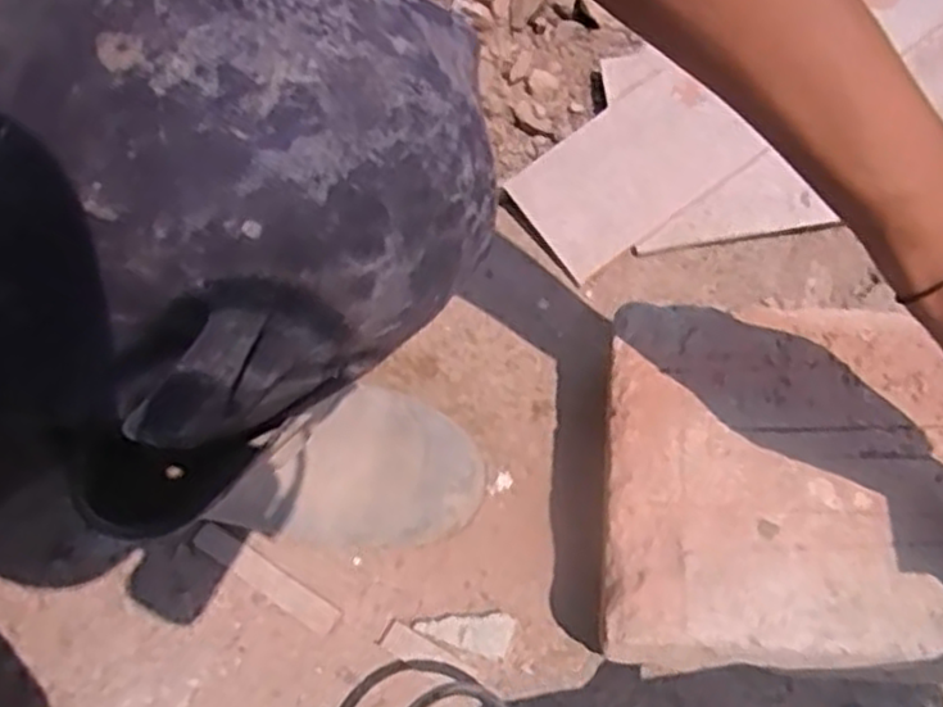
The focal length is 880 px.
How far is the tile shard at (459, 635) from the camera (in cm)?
53.0
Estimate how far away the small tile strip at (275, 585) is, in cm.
55.0
